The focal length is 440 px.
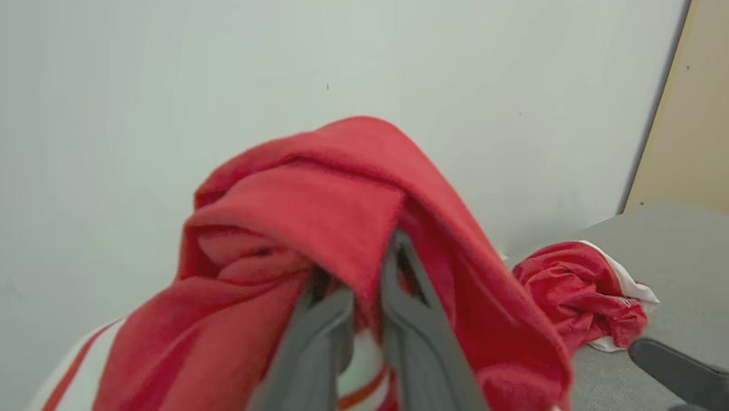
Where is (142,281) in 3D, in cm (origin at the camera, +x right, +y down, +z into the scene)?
(-29.1, 10.1, 56.3)

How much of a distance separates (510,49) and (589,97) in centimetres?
42.9

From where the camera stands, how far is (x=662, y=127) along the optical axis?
4.627ft

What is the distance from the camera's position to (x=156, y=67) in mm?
496

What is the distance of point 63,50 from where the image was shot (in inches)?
17.03

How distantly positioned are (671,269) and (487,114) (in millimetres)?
438

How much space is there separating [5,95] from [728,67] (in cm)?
165.7

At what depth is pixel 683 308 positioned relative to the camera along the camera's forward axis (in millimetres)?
583

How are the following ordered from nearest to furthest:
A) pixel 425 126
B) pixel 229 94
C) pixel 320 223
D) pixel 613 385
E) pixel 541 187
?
pixel 320 223, pixel 613 385, pixel 229 94, pixel 425 126, pixel 541 187

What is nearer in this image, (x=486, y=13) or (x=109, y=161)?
(x=109, y=161)

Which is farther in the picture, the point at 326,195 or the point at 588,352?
the point at 588,352

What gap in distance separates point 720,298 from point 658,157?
0.97m

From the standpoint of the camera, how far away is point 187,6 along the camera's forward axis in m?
0.50

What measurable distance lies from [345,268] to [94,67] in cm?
49.5

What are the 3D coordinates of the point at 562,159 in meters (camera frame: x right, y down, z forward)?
(0.547, -0.126, 1.209)

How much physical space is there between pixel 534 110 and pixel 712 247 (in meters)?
0.46

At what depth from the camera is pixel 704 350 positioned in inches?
19.80

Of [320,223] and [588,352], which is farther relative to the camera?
[588,352]

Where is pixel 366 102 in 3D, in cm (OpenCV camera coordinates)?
(0.4, -16.8, 71.3)

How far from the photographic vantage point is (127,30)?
46.4cm

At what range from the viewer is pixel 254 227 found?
9.3 centimetres

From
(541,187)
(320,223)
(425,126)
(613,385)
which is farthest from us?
(541,187)

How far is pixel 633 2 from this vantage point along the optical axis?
1.19 m
